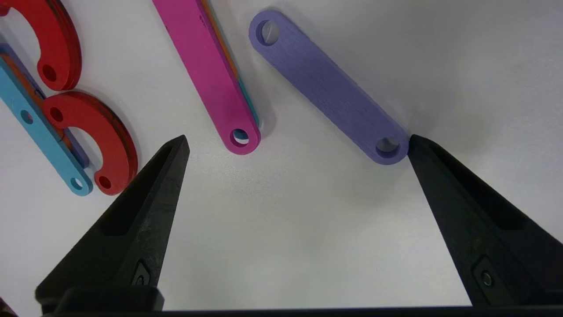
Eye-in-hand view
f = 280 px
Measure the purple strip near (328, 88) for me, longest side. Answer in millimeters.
89 mm
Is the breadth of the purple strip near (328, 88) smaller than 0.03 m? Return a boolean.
true
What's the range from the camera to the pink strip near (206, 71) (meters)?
0.129 m
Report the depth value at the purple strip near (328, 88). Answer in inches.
4.8 in
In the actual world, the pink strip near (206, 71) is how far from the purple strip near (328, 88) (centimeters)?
5.6 cm
